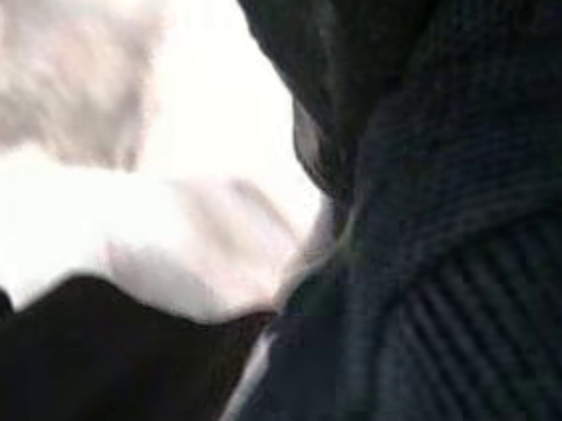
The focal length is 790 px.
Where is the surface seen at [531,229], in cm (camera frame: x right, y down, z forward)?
(1.7, 0.1, 5.1)

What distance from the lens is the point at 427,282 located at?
5.3 cm

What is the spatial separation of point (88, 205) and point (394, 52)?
0.93 meters

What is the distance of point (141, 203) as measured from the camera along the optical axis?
929mm

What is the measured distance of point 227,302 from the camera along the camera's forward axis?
0.93 m

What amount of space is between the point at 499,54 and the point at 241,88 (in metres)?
0.79

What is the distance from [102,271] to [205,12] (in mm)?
348

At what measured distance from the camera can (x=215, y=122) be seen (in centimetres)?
85.8

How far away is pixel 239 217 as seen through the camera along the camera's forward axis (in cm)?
88.7

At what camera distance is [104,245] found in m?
0.97

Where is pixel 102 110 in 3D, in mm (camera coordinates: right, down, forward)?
(-193, -108, 907)

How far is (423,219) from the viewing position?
5.4cm

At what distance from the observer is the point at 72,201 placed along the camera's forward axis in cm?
96.6

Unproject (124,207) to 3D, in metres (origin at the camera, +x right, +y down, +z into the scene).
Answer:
(-0.178, -0.001, 0.940)

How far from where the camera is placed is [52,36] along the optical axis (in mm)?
899

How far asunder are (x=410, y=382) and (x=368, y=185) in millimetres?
15

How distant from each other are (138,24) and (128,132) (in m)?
0.12

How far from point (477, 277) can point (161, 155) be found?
0.86 meters
